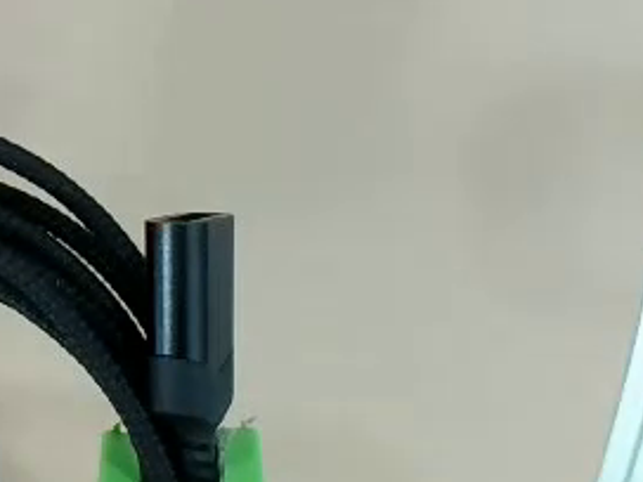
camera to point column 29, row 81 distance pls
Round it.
approx. 0.41 m
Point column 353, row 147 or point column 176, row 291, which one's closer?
point column 176, row 291
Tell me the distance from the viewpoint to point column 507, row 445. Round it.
approx. 0.48 m
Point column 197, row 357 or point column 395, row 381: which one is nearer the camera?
point column 197, row 357
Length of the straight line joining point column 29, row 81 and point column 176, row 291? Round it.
approx. 0.33 m
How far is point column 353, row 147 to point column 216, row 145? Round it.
approx. 0.07 m
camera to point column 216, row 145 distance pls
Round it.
approx. 0.43 m
